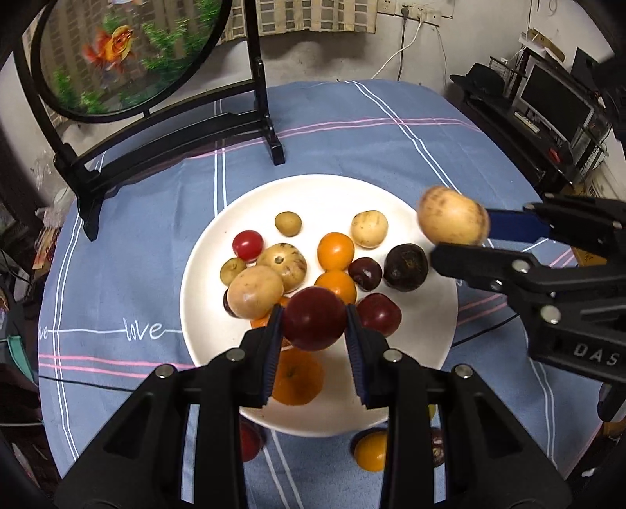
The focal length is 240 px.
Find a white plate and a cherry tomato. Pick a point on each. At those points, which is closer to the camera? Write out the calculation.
White plate: at (327, 202), depth ≈ 26.4 cm
Cherry tomato: at (249, 242), depth ≈ 22.3 cm
Depths: 22.3 < 26.4
Closer: cherry tomato
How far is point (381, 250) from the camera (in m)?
0.24
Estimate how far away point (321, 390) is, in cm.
17.6
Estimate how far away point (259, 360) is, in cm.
7.8
